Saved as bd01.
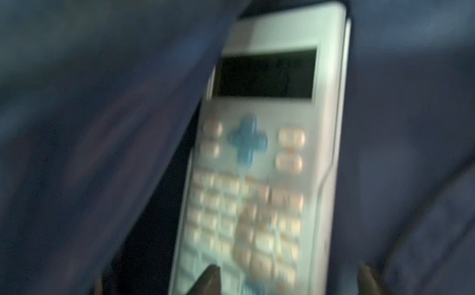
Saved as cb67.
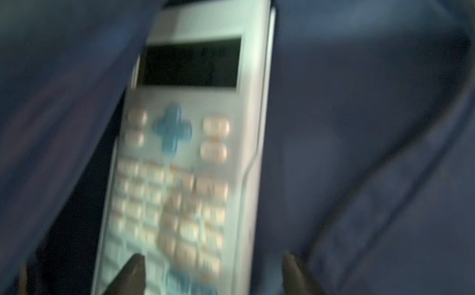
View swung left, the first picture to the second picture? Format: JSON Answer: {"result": "no"}
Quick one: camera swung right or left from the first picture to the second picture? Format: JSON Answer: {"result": "right"}
